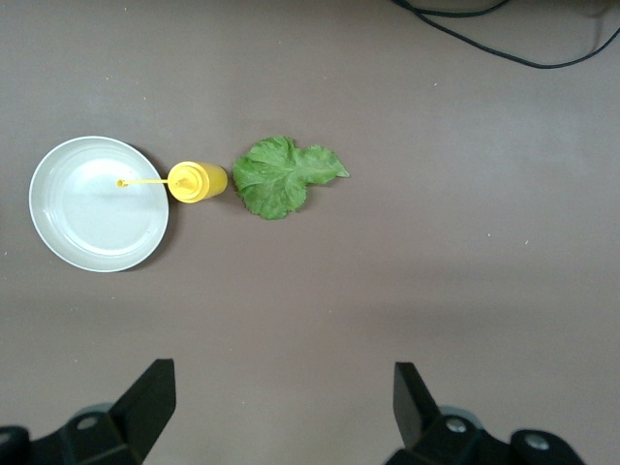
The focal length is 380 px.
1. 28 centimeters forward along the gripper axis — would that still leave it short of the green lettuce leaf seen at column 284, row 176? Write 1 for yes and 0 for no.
1
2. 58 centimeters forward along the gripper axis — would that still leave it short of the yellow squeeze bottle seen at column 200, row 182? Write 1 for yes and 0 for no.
0
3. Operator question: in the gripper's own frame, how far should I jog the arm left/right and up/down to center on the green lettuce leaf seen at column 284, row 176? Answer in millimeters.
You'd move 27 millimeters left and 98 millimeters up.
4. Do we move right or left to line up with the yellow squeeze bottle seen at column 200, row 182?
Looks like left.
